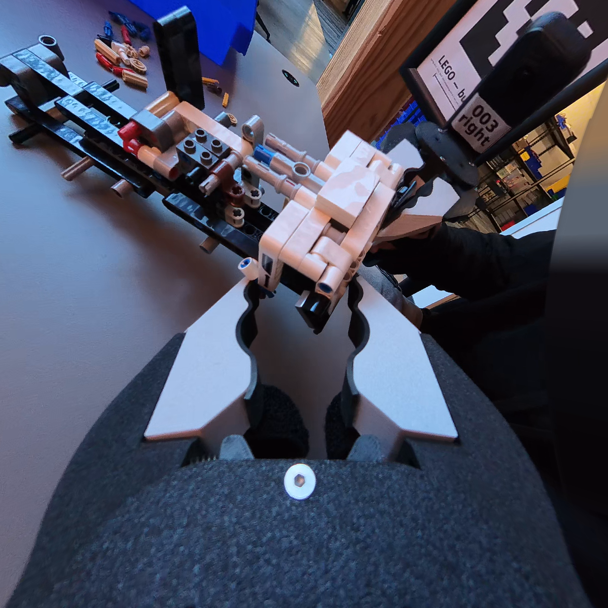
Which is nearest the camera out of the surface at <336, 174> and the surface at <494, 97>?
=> the surface at <336, 174>
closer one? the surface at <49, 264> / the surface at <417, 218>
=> the surface at <49, 264>
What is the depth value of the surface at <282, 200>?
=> 9.5 inches
